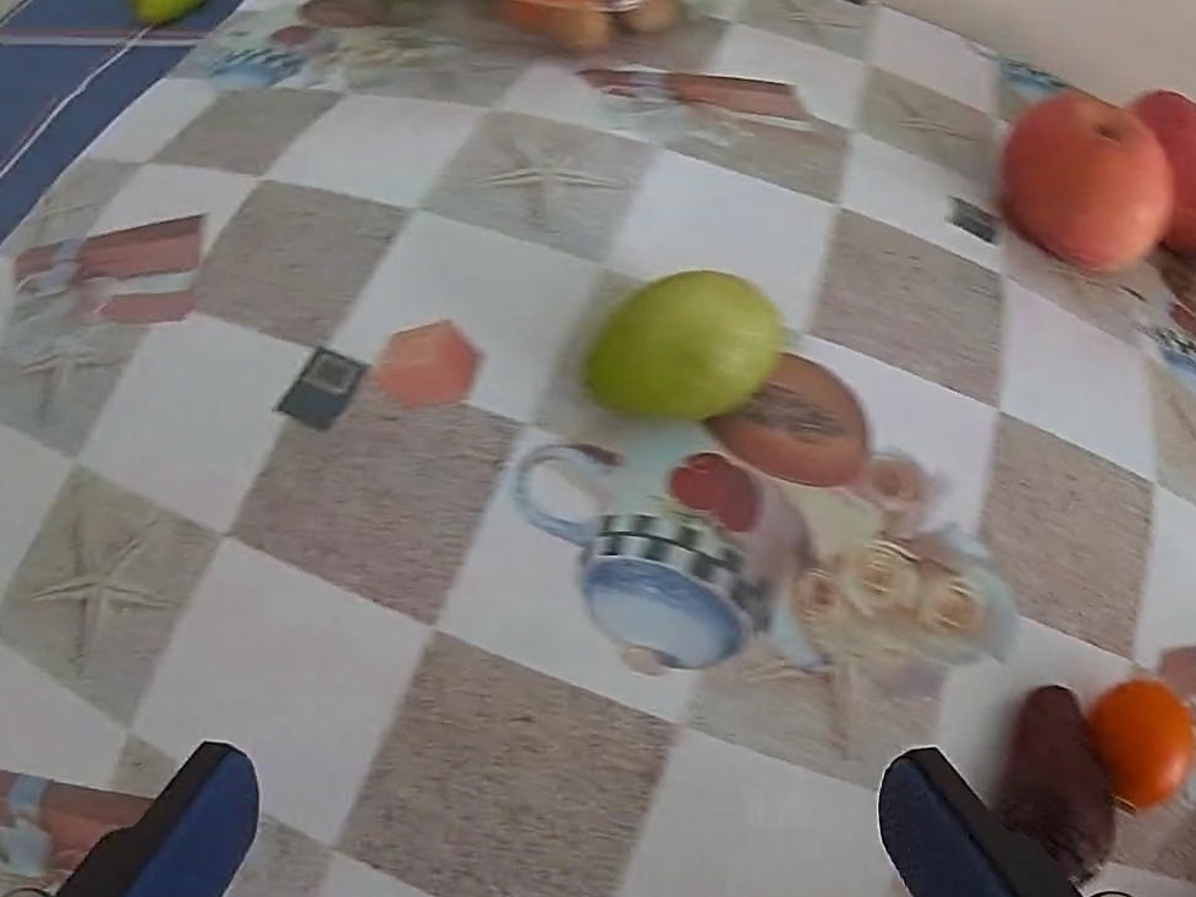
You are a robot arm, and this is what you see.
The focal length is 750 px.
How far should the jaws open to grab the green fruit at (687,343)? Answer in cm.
4.9
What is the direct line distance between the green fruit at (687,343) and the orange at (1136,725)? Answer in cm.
15.8
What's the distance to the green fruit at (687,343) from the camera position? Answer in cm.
18.3
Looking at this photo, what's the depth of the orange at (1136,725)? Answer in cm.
15.1
